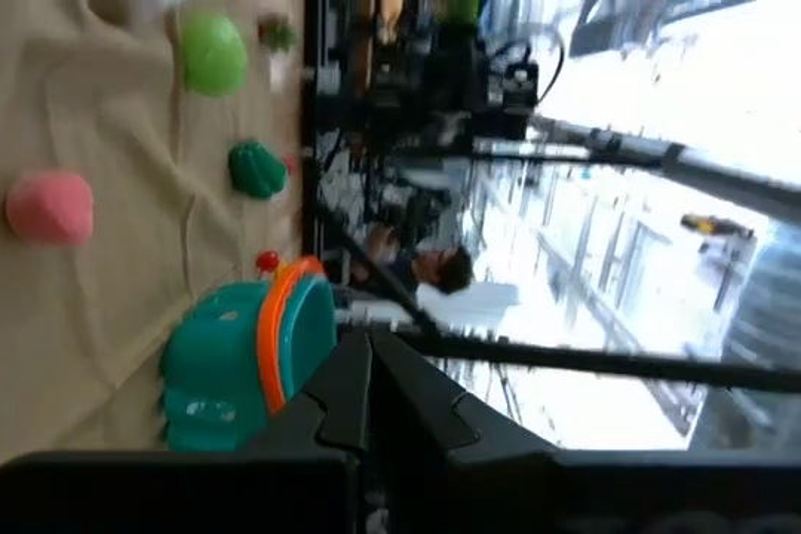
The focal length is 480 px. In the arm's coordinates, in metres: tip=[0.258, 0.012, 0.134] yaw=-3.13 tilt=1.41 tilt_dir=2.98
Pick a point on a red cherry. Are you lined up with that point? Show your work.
Red cherry: pixel (267, 258)
Spot straight below the gripper: left of the picture
Gap right in the picture ~ 0.362 m
Gap up in the picture ~ -0.181 m
Picture right, in the arm's axes = (cos(yaw), sin(yaw)) = (cos(-3.13), sin(-3.13)) = (-1.000, -0.012)
Picture up, in the arm's axes = (-sin(yaw), cos(yaw)) = (0.012, -1.000)
Move = gap right * picture right + gap up * picture up = 0.362 * (-1.000, -0.012) + (-0.181) * (0.012, -1.000) = (-0.364, 0.177) m
New position = tip + move = (0.258, 0.012) + (-0.364, 0.177) = (-0.106, 0.189) m
Distance to move = sqrt((-0.364)**2 + 0.177**2) = 0.405 m
Lined up (within 0.02 m)? 0.405 >= 0.02, so no
